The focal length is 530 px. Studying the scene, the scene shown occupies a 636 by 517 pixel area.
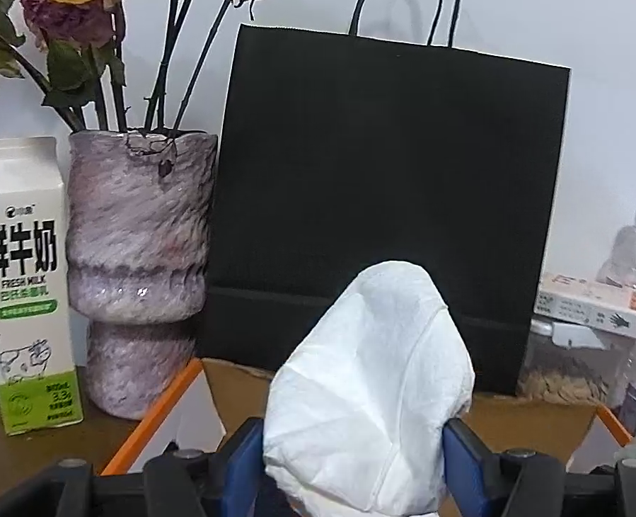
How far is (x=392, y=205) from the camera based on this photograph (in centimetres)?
38.0

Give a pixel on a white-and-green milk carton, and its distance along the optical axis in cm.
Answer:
(25, 290), 35.7 cm

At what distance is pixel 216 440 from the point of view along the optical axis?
387 mm

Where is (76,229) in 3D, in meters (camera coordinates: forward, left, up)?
(0.381, 0.189, 0.025)

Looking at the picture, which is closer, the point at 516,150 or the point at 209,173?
the point at 516,150

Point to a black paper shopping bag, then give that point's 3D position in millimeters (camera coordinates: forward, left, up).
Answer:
[388, 197], at (379, -50, 44)

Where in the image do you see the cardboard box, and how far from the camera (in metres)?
[529, 421], 0.374 metres

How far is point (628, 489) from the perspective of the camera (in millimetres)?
77

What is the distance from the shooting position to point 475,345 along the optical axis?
1.283ft

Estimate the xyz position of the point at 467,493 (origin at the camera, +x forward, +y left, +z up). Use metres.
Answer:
(0.108, -0.034, -0.053)

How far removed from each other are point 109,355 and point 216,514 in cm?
35.1

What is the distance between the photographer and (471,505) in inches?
4.09

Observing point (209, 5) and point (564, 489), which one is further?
point (209, 5)

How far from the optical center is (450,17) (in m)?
0.45

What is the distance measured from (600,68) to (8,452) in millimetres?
638

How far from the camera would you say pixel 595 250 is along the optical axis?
49.1 centimetres

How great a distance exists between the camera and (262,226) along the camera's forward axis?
39.0 cm

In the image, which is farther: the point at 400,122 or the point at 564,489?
the point at 400,122

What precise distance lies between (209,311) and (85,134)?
16.7 centimetres

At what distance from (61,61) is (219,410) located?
30.2cm
